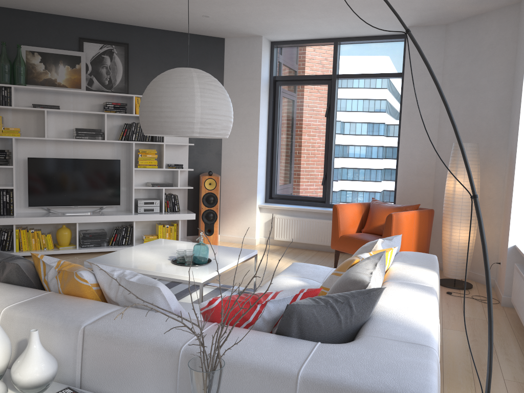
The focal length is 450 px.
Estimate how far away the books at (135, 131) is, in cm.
605.0
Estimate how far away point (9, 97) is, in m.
5.418
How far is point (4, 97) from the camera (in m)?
5.405
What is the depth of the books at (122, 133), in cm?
599.1
